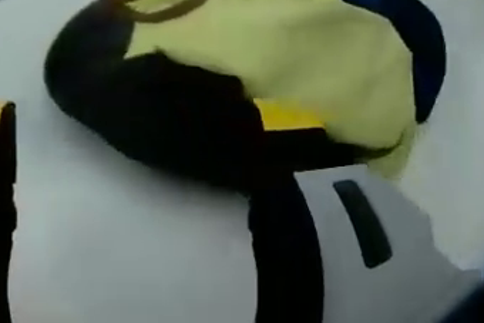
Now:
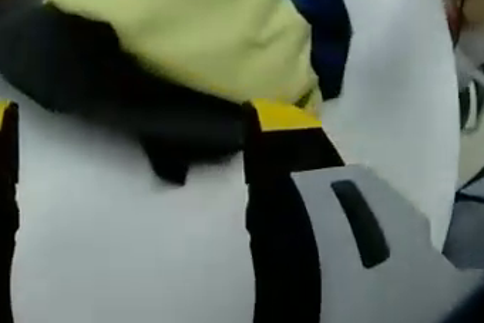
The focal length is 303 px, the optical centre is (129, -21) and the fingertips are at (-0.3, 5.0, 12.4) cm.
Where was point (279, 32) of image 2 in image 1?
[391, 65]
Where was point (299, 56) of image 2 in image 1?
[406, 89]
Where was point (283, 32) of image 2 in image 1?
[394, 65]
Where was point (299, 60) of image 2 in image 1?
[406, 94]
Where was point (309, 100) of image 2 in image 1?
[406, 132]
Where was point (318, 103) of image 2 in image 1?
[413, 133]
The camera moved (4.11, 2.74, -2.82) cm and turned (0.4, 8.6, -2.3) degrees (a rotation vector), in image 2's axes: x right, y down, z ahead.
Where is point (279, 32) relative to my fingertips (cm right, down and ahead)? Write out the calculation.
Match in image 1: (391, 65)
Lens distortion: too large to triangulate
Depth by eye ≈ 18.4 cm
Right of the camera ≈ 10.1 cm
Down from the camera ≈ 3.6 cm
From the fingertips = (right, down, depth) - fingertips = (10.1, 3.6, 18.4) - (-0.3, 5.0, 12.4) = (10.4, -1.4, 6.0) cm
Between the fingers? no
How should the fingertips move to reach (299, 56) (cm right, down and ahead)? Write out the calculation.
Match in image 1: (406, 89)
Lens distortion: too large to triangulate
Depth by eye ≈ 17.4 cm
Right of the camera ≈ 11.3 cm
Down from the camera ≈ 5.1 cm
From the fingertips = (right, down, depth) - fingertips = (11.3, 5.1, 17.4) - (-0.3, 5.0, 12.4) = (11.6, 0.1, 5.0) cm
Between the fingers? no
